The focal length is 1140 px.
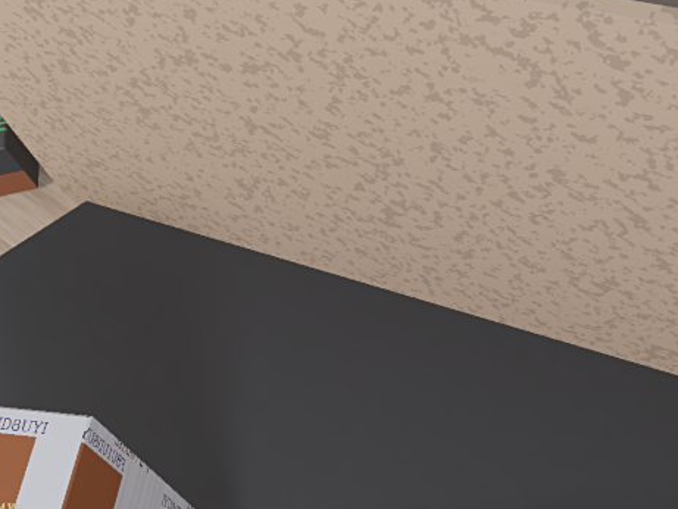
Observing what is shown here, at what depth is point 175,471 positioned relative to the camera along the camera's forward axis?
50.5 cm

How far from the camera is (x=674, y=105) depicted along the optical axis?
32.1cm

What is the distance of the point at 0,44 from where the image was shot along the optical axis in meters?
0.47

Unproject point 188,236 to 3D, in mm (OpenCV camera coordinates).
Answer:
(-75, -9, 566)

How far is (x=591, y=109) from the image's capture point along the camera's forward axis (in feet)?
1.11

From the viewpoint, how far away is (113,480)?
35.5cm

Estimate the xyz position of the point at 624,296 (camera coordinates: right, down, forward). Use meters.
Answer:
(0.108, 0.016, 0.434)

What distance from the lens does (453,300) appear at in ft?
1.66

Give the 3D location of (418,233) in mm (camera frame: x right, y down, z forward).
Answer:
(32, -9, 461)

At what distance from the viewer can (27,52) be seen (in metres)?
0.47

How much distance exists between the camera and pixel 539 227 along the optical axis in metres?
0.41

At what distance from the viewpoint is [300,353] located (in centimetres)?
52.0
